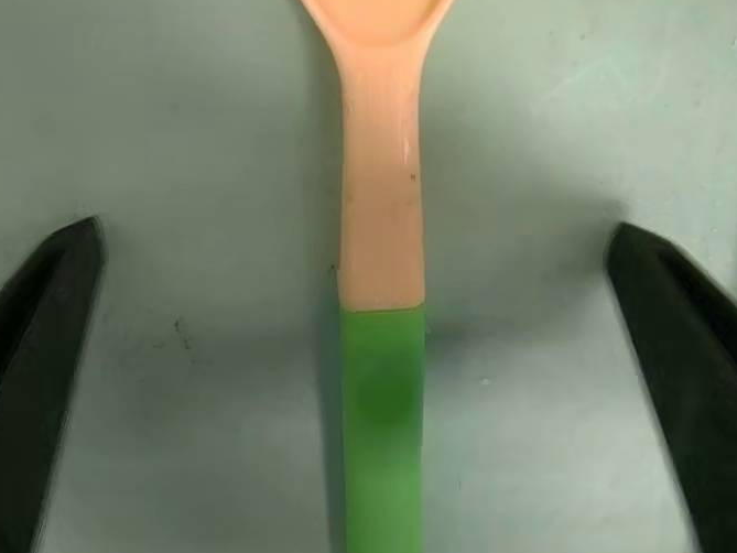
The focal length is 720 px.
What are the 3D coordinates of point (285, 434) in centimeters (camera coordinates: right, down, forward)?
(-1.6, 3.0, 13.3)

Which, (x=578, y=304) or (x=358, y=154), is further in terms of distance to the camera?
(x=578, y=304)

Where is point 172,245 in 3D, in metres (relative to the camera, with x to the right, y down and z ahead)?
(-0.033, -0.005, 0.116)

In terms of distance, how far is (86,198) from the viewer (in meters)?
0.11

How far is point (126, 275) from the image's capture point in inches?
4.61

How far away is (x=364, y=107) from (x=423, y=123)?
0.02 m

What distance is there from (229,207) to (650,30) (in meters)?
0.07

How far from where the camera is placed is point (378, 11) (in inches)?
3.78

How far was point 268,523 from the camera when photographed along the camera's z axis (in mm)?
140

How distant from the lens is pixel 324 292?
0.12m

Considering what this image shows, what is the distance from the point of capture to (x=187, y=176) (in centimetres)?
11.2

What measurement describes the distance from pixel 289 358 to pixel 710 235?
0.245 ft

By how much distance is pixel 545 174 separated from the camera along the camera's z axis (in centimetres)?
12.0

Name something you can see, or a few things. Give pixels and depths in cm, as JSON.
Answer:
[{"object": "yellow pasta spoon", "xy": [383, 159], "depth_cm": 10.2}]

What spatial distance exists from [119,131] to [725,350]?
90 mm

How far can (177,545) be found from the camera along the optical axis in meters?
0.14

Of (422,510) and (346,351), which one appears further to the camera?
(422,510)

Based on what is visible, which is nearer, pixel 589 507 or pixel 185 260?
pixel 185 260
